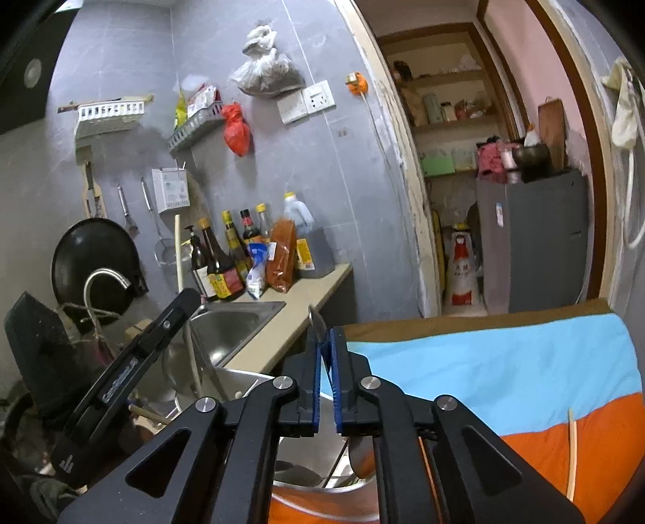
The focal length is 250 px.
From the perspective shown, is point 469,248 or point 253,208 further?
point 469,248

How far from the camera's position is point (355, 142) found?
1.962 ft

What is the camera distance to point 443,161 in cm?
145.3

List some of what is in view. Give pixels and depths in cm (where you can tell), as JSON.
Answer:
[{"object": "shiny metal container", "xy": [242, 387], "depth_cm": 19.1}, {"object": "metal spoon", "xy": [319, 323]}, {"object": "black wok", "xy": [97, 262]}]

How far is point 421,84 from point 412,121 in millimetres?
366

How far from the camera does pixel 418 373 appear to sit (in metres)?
0.26

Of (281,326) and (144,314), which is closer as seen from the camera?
(281,326)

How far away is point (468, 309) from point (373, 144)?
1.34 meters

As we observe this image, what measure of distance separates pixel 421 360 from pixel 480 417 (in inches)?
4.30

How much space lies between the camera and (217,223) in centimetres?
90.5

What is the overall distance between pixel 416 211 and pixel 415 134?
139.4 centimetres

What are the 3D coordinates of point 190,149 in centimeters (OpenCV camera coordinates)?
(-52.8, -48.9, 82.6)

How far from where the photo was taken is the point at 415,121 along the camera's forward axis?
4.856 feet

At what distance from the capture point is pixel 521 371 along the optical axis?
7.80 inches

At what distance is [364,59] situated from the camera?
48.4cm

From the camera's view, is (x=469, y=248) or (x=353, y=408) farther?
(x=469, y=248)

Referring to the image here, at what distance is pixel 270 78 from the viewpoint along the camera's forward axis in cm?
52.0

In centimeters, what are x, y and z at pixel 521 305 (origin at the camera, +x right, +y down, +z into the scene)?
(93.8, 16.9, 86.5)
